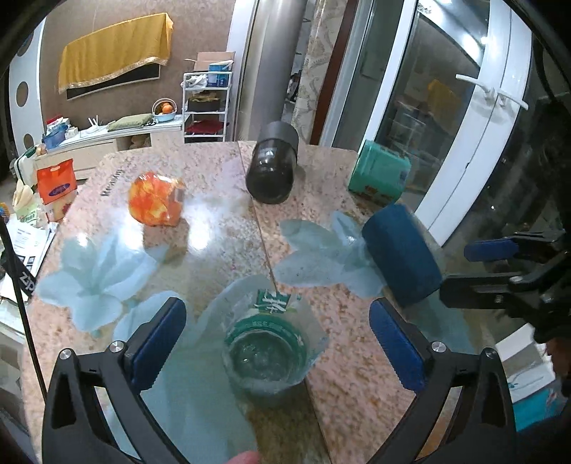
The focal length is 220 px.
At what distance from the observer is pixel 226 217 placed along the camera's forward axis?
28.0cm

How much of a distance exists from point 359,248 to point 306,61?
134.5 centimetres

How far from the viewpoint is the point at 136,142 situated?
144.7 cm

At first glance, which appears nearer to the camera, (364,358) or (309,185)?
(364,358)

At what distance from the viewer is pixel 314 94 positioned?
119.8cm

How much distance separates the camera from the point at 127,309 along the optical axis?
16.8 centimetres

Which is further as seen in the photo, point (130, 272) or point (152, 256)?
point (152, 256)

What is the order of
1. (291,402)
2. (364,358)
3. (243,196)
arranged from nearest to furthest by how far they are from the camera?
(291,402) → (364,358) → (243,196)

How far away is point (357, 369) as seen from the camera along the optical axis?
17.0cm

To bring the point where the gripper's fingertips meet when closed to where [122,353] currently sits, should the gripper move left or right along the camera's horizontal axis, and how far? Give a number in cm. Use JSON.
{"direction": "left", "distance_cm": 6.0}

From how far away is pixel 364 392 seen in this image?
0.154 meters

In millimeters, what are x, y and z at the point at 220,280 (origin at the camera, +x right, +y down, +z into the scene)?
(-62, 44, 215)

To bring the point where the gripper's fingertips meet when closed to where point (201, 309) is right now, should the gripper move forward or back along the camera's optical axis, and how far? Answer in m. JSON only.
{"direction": "forward", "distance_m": 0.058}

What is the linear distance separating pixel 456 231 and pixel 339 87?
119.4cm

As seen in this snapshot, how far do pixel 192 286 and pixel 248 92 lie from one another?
1.480 meters

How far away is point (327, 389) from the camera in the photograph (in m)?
0.155

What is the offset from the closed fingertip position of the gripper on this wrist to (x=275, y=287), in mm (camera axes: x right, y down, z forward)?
(-5, 16, 91)

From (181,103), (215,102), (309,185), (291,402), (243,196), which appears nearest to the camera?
(291,402)

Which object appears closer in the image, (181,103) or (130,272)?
(130,272)

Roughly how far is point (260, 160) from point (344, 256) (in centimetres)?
16.6

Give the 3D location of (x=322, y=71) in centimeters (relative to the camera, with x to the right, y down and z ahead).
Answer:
(25.9, -104.7, 107.0)

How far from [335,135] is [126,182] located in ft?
4.802

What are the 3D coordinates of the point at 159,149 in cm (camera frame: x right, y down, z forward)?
(-26.0, -18.9, 39.1)

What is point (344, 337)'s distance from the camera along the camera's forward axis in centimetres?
19.3

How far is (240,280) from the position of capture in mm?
220

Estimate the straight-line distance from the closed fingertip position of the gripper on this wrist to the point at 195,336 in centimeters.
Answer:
10.0

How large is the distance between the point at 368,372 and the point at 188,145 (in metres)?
0.499
